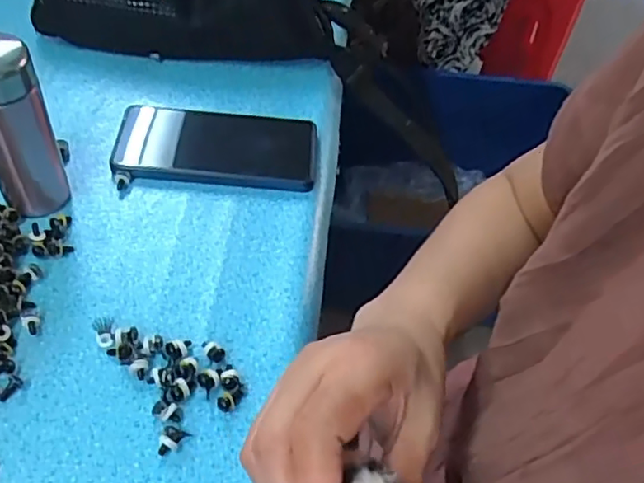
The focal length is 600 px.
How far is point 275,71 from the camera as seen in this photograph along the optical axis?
0.610 metres

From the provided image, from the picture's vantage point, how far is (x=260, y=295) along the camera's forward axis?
1.404ft

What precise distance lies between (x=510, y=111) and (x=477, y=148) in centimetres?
10.7

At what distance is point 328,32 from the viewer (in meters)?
0.626

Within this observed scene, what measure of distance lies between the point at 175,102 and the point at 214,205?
0.130 meters

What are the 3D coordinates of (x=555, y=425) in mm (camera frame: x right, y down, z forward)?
(105, 84, 277)

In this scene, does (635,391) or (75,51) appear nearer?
(635,391)

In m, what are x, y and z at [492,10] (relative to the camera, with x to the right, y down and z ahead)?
(0.367, -0.503, 1.420)

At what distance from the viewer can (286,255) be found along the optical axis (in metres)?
0.455

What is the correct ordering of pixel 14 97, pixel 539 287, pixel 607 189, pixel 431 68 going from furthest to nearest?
pixel 431 68
pixel 14 97
pixel 539 287
pixel 607 189

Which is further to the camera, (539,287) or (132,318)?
(132,318)

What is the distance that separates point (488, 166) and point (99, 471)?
137.8 cm

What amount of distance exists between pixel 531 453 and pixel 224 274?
241 millimetres

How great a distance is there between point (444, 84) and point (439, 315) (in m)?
1.282

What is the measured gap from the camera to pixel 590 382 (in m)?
0.270

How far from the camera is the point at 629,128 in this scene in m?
0.289

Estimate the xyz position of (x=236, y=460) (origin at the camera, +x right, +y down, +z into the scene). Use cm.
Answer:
(-5.2, 13.2, 34.7)

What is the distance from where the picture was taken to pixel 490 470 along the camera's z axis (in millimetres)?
294

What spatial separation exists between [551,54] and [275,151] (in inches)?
51.02

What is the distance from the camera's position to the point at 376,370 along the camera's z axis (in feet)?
0.788

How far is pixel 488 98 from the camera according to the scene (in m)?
1.485

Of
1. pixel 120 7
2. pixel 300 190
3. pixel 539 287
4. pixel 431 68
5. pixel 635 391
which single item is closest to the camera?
pixel 635 391

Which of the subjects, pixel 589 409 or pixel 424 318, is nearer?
pixel 589 409
